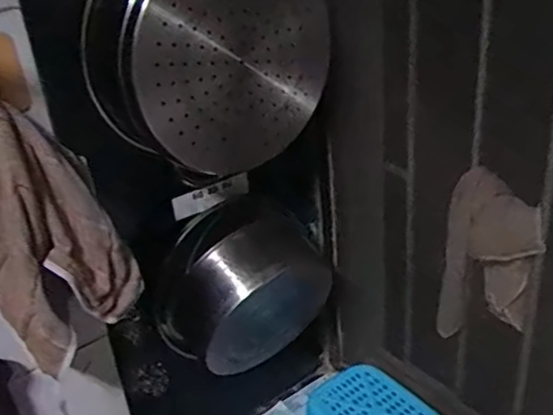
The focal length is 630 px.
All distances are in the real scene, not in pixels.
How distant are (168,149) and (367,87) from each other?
318 mm

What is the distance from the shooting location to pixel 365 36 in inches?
31.06

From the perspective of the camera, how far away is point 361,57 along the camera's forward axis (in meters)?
0.805

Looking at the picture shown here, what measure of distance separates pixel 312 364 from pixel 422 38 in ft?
1.691

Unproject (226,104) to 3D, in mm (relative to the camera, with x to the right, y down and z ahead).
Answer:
(-50, -103, 634)

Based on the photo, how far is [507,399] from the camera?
88.6 centimetres

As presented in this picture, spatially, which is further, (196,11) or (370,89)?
(370,89)

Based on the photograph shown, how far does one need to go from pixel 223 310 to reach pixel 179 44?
0.282m

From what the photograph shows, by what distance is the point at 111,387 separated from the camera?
621 millimetres

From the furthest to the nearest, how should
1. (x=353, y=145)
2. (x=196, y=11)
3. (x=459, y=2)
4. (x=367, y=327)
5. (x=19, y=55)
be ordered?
1. (x=367, y=327)
2. (x=353, y=145)
3. (x=459, y=2)
4. (x=196, y=11)
5. (x=19, y=55)

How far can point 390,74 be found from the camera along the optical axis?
82.0 centimetres

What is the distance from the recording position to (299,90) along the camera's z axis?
675mm

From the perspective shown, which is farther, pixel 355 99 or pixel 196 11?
pixel 355 99

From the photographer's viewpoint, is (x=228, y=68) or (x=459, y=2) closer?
(x=228, y=68)

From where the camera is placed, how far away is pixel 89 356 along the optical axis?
1.949 feet

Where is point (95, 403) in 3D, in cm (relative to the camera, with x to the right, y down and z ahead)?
(-17.7, 19.2, 61.4)

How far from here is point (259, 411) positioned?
942 millimetres

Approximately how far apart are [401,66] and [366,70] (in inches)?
1.83

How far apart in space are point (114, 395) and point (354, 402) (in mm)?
310

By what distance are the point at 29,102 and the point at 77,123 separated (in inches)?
4.57

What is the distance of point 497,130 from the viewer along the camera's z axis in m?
0.734

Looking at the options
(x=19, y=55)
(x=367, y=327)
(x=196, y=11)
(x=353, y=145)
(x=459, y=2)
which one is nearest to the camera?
(x=19, y=55)

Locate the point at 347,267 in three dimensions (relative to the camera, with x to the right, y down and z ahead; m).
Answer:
(0.110, 0.093, 0.972)
